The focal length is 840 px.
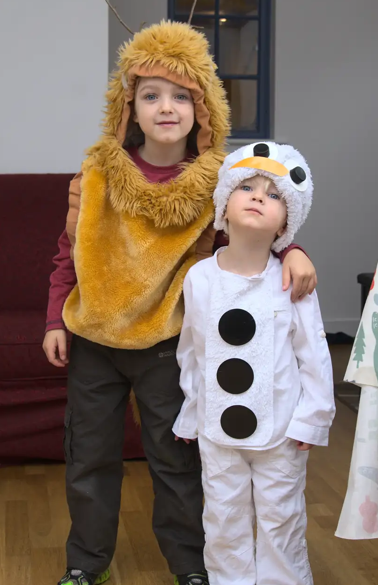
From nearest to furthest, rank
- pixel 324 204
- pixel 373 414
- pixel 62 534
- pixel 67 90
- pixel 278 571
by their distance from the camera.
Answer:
pixel 373 414
pixel 278 571
pixel 62 534
pixel 67 90
pixel 324 204

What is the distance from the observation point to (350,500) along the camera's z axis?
4.43 feet

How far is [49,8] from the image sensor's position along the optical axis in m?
3.15

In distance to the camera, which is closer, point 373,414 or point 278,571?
point 373,414

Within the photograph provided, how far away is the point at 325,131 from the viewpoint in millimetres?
4551

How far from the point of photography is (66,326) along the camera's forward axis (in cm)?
169

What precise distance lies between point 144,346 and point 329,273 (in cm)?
313

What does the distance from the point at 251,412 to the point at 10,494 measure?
3.55ft

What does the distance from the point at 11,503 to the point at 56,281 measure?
84cm

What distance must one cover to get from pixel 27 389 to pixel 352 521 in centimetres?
143

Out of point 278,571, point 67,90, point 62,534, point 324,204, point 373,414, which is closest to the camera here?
point 373,414

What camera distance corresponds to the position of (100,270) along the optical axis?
5.44ft

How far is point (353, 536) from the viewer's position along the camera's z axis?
1349 mm

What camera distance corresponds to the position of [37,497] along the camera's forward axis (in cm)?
235

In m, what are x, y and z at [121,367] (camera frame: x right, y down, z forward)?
(-0.14, 0.15, 1.72)

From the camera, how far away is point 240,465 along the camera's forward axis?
161 centimetres

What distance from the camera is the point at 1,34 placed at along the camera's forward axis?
314 cm

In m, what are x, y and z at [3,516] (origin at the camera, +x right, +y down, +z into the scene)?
(-0.49, 0.59, 2.21)

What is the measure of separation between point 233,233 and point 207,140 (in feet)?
0.75

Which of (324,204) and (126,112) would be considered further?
(324,204)

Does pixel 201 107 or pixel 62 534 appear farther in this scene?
pixel 62 534

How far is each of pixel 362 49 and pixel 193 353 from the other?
3.33m

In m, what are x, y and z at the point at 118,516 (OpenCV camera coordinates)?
(-0.16, 0.51, 1.91)
